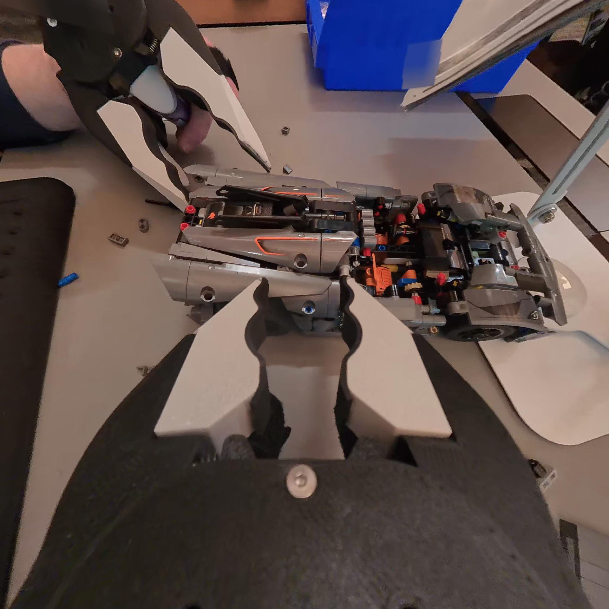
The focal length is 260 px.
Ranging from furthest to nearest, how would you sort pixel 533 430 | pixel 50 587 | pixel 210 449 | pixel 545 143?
pixel 545 143
pixel 533 430
pixel 210 449
pixel 50 587

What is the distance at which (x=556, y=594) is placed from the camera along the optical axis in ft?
0.13

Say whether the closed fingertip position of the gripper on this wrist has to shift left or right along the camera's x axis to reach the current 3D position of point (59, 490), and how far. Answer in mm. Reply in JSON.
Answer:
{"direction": "left", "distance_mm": 150}

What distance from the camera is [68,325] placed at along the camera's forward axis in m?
0.20

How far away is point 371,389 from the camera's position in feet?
0.24

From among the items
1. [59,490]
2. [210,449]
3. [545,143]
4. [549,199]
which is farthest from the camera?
[545,143]

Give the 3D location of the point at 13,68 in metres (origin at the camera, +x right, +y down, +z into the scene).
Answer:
(-0.260, -0.212, 0.229)

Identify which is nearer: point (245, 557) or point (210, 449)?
point (245, 557)

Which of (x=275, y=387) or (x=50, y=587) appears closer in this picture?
(x=50, y=587)

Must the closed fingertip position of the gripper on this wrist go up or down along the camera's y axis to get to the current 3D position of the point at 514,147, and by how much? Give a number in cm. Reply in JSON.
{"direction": "up", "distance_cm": 18.9}

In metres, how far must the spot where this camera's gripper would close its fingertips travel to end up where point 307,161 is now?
0.21

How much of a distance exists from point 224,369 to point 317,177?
269 mm

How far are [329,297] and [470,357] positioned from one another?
133 mm

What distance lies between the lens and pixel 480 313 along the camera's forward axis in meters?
0.17

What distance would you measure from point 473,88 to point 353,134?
0.700 feet

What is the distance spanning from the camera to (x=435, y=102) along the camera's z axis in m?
0.36

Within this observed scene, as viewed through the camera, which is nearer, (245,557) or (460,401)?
(245,557)

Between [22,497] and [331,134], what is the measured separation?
1.389 feet

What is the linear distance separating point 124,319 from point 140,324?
14 mm

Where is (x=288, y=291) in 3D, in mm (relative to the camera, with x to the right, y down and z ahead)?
(-10, -8, 157)

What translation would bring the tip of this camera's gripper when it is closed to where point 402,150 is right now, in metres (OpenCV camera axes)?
(0.121, -0.175, 0.163)

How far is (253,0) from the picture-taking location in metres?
0.42

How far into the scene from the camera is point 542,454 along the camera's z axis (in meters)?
0.18

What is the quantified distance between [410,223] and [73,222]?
0.31 metres

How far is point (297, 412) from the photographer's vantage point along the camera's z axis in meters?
0.18

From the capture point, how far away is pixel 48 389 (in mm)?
180

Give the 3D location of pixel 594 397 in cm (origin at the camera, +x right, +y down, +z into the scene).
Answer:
(21.7, 7.0, 19.1)
